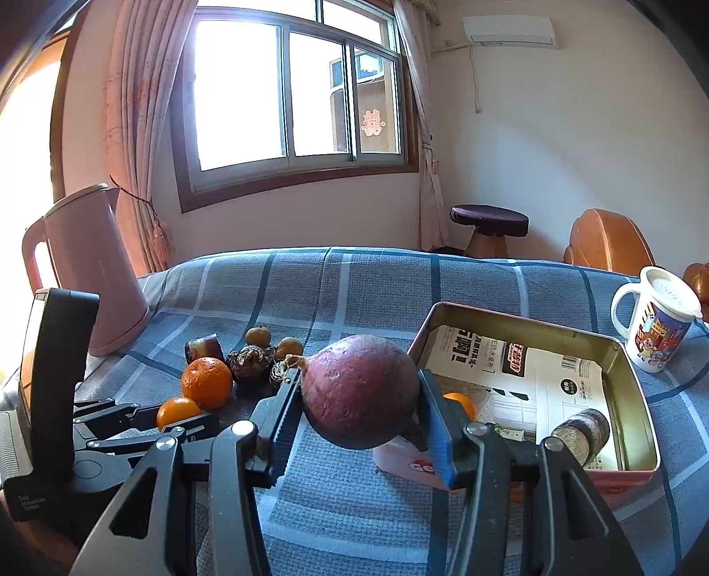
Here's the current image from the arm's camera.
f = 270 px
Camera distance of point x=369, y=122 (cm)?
165.5

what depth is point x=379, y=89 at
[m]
1.599

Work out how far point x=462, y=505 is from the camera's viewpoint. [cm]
12.4

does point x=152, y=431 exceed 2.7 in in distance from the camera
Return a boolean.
true

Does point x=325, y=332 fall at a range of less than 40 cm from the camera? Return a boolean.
true

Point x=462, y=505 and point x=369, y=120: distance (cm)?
211.1

